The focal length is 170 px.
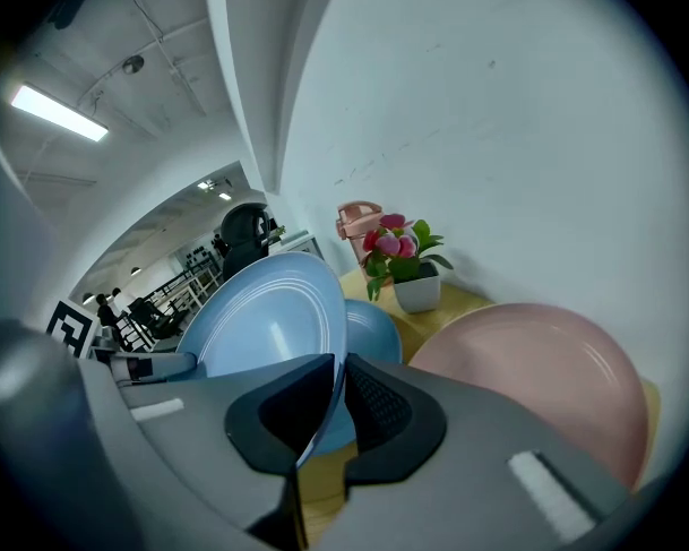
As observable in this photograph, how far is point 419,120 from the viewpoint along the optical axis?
0.558 ft

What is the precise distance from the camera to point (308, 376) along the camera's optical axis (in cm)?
7.8

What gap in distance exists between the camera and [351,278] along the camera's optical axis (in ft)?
1.45

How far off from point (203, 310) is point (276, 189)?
243.5cm

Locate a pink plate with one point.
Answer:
(544, 378)

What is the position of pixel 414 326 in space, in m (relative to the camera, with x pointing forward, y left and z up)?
(0.239, -0.105, -0.077)

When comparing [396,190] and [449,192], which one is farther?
[396,190]

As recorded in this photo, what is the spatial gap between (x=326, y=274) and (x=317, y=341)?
0.194ft

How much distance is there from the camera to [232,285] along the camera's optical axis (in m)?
0.20

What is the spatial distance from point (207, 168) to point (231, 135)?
630 mm

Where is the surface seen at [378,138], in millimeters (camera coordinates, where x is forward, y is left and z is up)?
(253, -63, 249)

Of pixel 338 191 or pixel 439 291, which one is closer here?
pixel 439 291

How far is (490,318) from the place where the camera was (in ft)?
0.54

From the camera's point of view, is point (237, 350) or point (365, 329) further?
point (365, 329)

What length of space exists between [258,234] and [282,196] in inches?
62.94

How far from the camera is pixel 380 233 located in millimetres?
217

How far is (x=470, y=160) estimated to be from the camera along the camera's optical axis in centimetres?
14.9

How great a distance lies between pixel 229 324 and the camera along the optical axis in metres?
0.19
